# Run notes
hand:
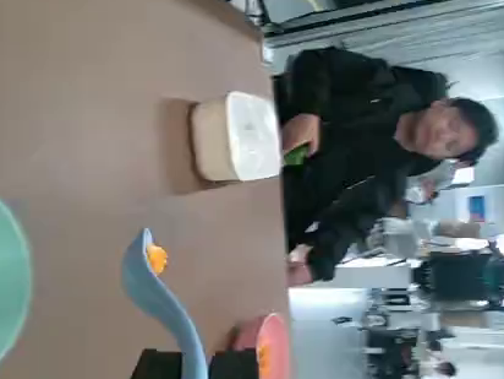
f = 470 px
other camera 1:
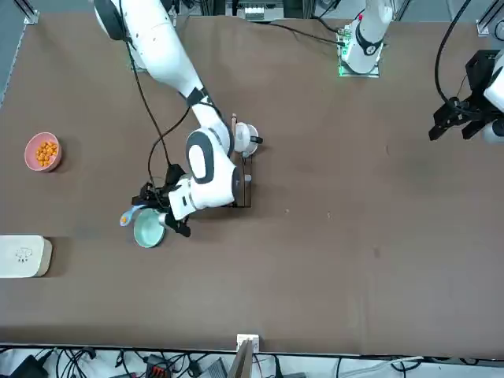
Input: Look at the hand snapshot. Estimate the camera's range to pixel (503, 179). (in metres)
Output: 5.73 m
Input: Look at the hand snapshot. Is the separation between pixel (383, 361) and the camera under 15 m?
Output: Yes
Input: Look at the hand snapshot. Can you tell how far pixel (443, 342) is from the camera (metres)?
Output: 6.49 m
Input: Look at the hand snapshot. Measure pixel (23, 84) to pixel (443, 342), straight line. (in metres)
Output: 7.08 m
